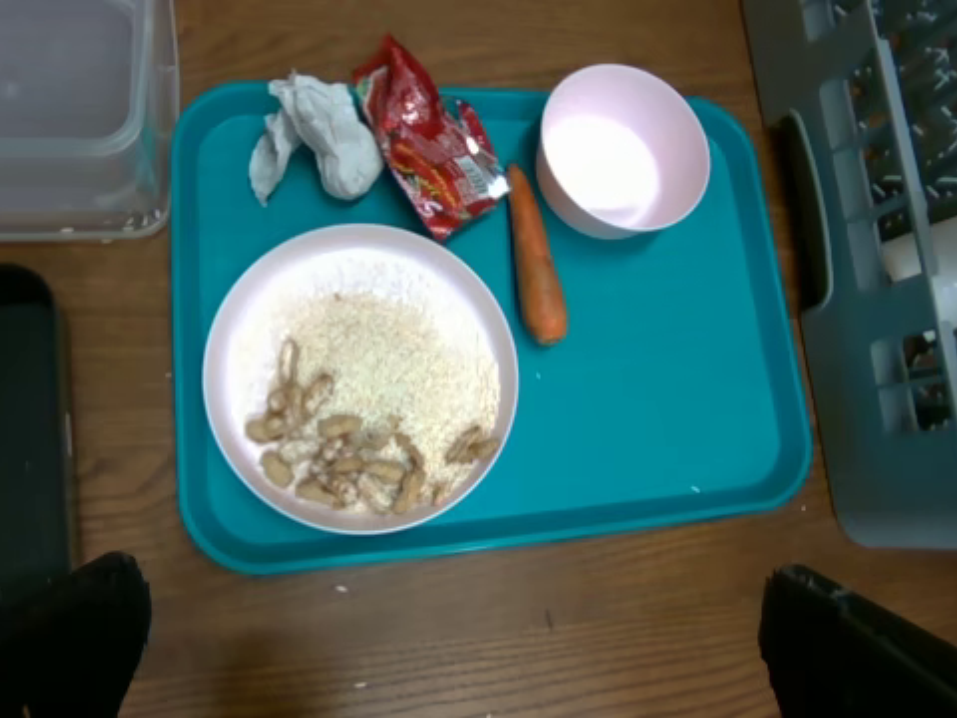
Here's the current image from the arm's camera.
Input: In the camera frame (x right, y down, z forward), what are the coordinates of the red wrapper if the origin is placed at the point where the gripper's fingertips meet? Use millimeters.
Output: (-13, -178, 334)
